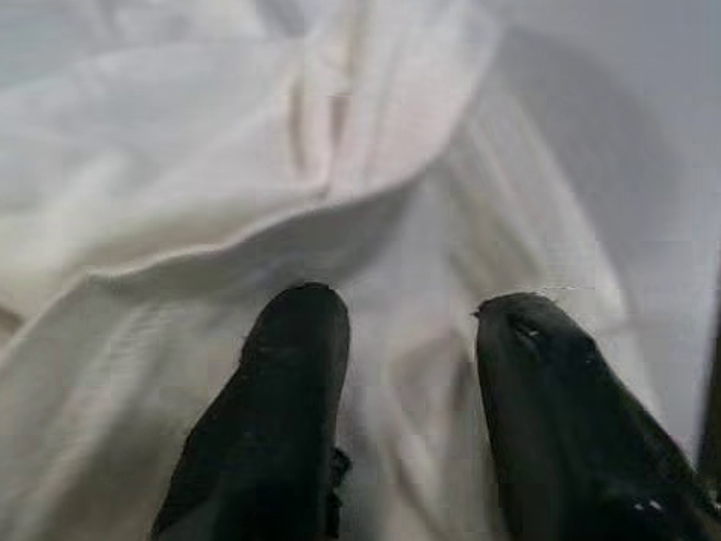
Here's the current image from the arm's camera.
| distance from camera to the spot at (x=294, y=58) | 12 centimetres |
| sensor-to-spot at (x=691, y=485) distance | 6 centimetres |
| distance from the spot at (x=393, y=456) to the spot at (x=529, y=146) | 7 centimetres |
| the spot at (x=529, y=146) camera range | 14 centimetres |
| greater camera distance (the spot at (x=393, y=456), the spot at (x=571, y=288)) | The spot at (x=571, y=288) |
